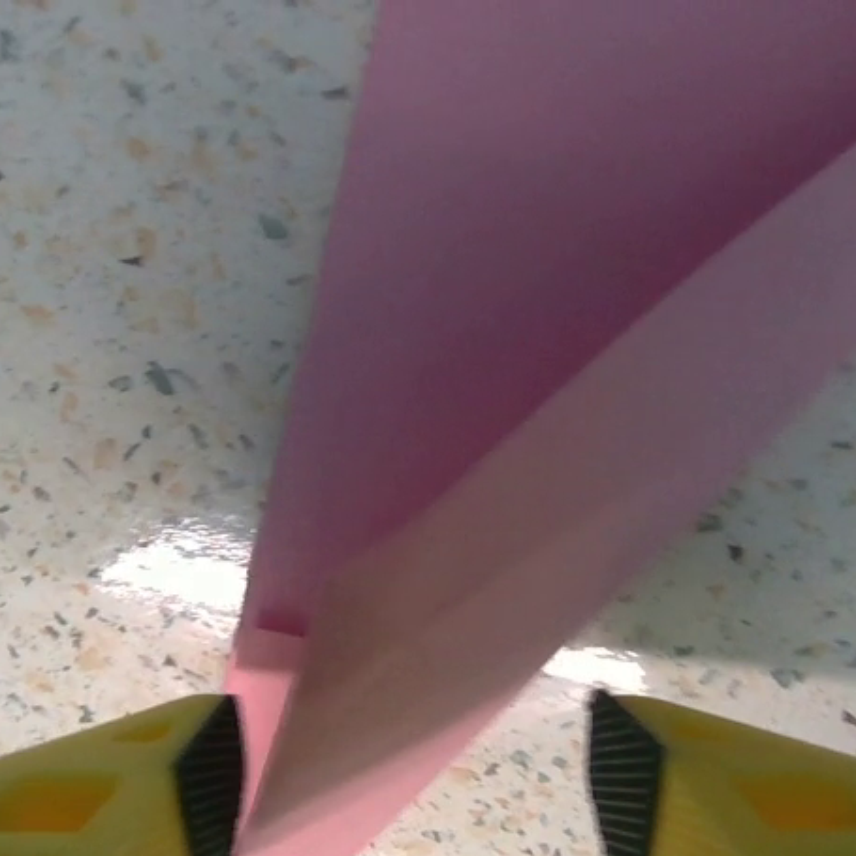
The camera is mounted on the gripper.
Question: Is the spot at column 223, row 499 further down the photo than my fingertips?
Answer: No.

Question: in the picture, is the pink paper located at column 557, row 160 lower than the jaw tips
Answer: No.

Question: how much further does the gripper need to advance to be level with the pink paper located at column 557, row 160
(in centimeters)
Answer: Around 2.5 centimeters to go.

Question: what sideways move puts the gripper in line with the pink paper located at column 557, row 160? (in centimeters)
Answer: It comes to 1.6 centimeters to the right.

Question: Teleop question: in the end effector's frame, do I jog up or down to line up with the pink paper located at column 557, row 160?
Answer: It's up in the gripper's frame.

